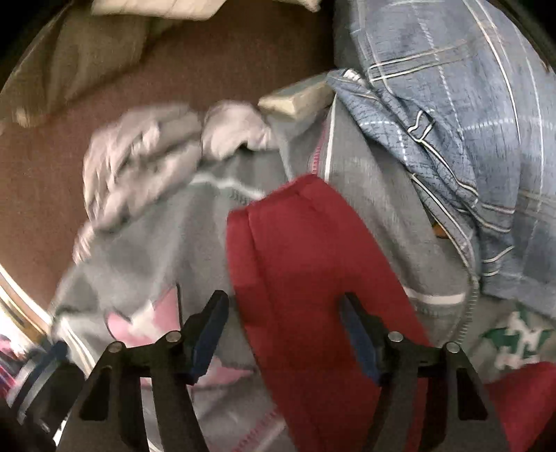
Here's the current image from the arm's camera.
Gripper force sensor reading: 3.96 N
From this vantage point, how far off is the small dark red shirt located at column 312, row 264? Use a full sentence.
The small dark red shirt located at column 312, row 264 appears at a camera distance of 107 mm.
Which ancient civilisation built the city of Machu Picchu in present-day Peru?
Machu Picchu was built by the Inca civilisation.
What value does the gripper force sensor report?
3.96 N
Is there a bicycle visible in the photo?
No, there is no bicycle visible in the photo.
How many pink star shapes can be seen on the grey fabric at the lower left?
One pink star.
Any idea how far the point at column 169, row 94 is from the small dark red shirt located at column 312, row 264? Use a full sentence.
Between the point at column 169, row 94 and the small dark red shirt located at column 312, row 264, the distance is 268 mm.
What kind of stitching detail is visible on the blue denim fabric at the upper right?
The blue denim has lines of pale, contrasting stitching along its seams.
